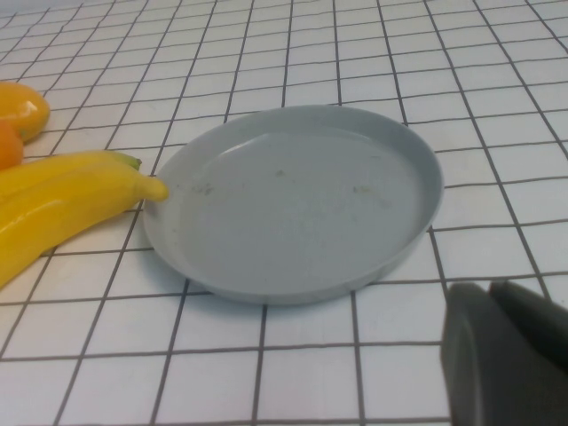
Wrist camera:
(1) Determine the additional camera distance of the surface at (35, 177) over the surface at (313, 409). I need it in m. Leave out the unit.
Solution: 0.123
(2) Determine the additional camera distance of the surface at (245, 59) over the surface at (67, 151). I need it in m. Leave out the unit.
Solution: 0.085
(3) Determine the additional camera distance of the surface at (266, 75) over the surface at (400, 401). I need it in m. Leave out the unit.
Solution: 0.266
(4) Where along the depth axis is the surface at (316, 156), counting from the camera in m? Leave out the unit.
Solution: 0.391
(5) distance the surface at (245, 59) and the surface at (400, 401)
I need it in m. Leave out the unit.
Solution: 0.400
